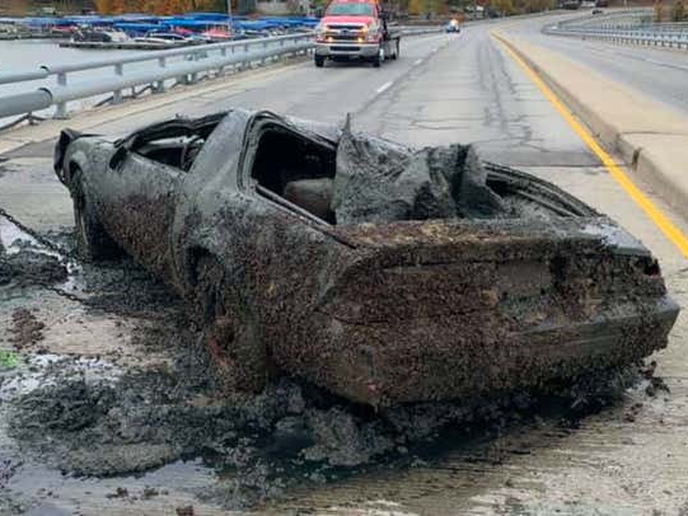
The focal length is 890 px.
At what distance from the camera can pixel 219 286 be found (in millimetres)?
4568

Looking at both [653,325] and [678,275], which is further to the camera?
[678,275]

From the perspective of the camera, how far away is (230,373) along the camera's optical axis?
4504 mm

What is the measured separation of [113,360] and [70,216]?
399cm

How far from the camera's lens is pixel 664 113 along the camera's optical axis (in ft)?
52.4

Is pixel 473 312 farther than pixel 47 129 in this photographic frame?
No

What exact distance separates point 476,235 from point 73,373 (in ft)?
7.85

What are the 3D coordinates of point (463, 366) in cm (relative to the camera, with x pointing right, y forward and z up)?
(50, 372, -46)

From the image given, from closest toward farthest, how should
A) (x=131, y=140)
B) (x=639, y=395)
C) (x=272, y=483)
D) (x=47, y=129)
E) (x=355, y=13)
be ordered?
(x=272, y=483) < (x=639, y=395) < (x=131, y=140) < (x=47, y=129) < (x=355, y=13)

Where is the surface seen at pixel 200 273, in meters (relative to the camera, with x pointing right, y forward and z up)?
(-0.77, 4.81, -0.09)

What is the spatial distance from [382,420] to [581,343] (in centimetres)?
97

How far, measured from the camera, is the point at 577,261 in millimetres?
3943

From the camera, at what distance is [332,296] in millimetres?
3689

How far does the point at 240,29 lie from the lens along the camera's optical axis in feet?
182

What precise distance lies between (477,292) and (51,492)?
6.32ft

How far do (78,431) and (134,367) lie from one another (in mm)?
782

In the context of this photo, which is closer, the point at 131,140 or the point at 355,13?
the point at 131,140

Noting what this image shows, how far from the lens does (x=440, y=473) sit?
377 cm

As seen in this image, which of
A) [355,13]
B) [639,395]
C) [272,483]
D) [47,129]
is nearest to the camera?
[272,483]

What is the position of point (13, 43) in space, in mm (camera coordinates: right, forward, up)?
(-25450, 69173, 16504)

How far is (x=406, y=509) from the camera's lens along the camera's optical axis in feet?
11.5

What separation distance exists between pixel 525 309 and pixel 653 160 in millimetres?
7645

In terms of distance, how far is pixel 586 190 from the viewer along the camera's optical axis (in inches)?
393
